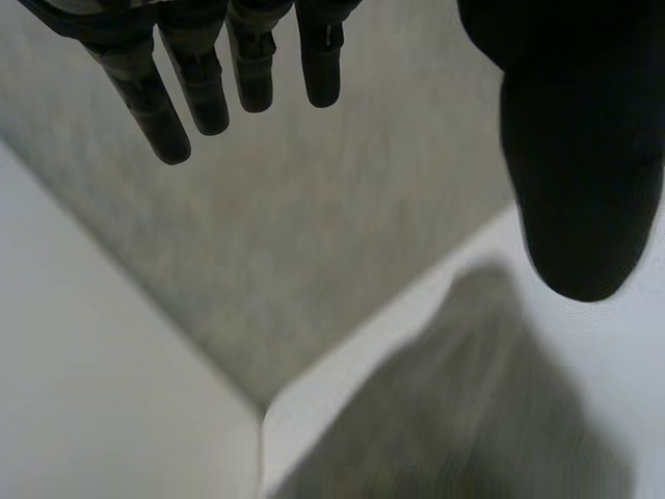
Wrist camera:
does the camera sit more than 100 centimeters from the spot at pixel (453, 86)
No.
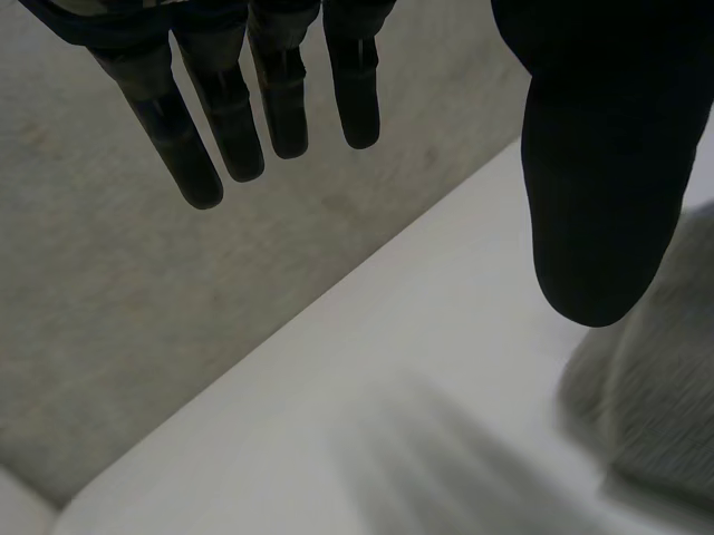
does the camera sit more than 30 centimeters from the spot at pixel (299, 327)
Yes.
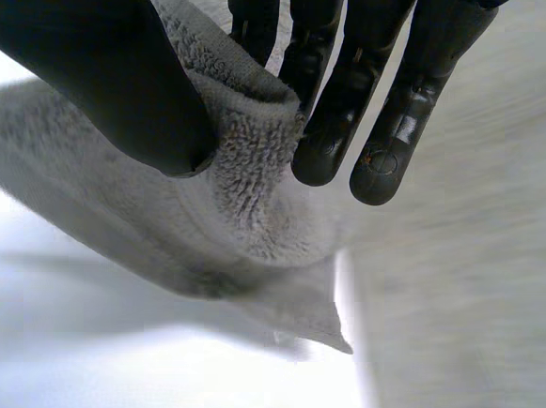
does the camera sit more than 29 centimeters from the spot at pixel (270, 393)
Yes.
